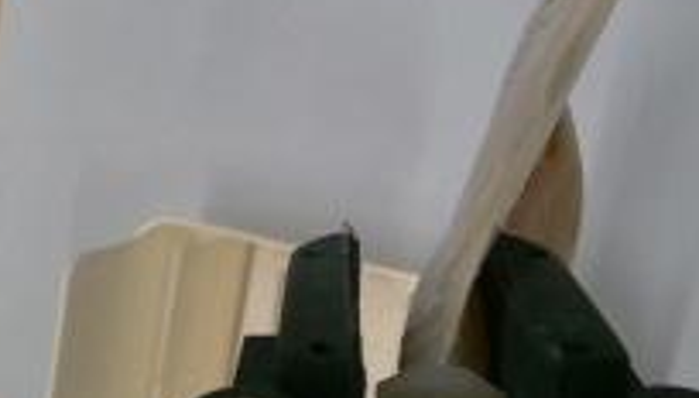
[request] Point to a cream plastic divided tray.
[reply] 162,320
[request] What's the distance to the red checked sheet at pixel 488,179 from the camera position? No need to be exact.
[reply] I can't tell, because I don't see any red checked sheet.
